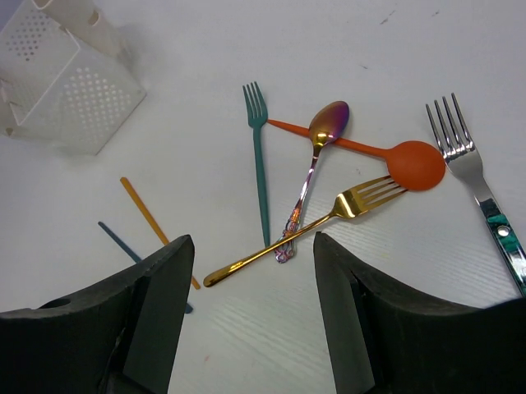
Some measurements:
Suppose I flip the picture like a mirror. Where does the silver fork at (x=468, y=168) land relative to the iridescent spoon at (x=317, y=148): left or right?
left
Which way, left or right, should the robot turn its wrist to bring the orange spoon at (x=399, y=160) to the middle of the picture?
right
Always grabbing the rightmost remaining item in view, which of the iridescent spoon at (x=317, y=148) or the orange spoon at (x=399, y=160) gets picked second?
the iridescent spoon
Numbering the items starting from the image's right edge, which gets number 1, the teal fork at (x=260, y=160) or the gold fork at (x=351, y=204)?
the gold fork
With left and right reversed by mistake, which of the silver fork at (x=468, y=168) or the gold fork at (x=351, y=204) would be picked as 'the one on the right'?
the gold fork
